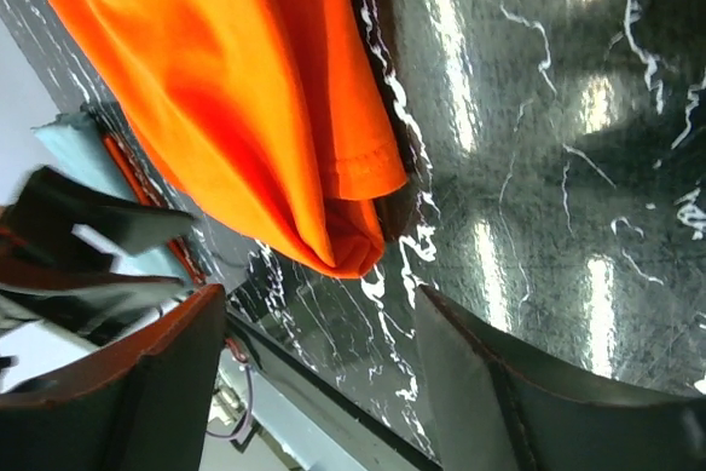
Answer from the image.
Is the cloth at column 224, row 42 to your left, gripper-wise? Return a boolean. True
How far is the cloth at column 224, row 42 in front of your fingers, counting only the gripper's forward direction? Answer in millimetres. Just the number. 86
